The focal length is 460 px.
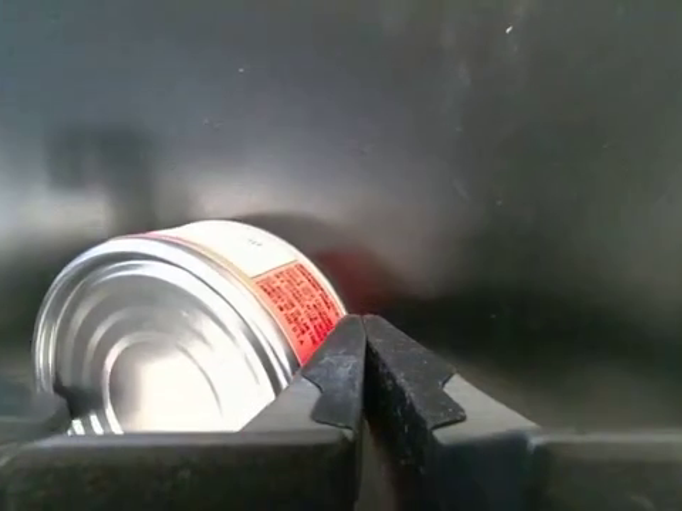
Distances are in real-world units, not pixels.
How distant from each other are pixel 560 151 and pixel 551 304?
0.034 metres

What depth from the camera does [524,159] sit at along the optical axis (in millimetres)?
103

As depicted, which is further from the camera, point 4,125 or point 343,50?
point 4,125

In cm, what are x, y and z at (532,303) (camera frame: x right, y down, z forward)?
(4.3, 1.1, 10.7)

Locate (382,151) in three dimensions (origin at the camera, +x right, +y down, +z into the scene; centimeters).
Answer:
(1.0, -2.6, 11.4)

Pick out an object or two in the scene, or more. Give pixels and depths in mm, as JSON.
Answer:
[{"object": "can", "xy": [172, 341], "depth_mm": 105}]

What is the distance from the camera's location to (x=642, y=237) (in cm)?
9.8

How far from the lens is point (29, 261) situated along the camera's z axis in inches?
6.71

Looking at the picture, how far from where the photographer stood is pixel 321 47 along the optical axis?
116 mm

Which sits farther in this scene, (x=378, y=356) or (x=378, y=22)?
(x=378, y=22)

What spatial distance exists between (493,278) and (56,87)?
0.152 meters

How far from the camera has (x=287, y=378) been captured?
9.7cm

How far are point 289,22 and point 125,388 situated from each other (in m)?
0.103

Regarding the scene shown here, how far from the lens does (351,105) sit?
0.379ft

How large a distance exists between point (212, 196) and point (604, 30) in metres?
0.103

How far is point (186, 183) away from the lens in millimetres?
137

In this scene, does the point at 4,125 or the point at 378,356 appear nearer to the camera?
the point at 378,356

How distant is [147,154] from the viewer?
0.141m
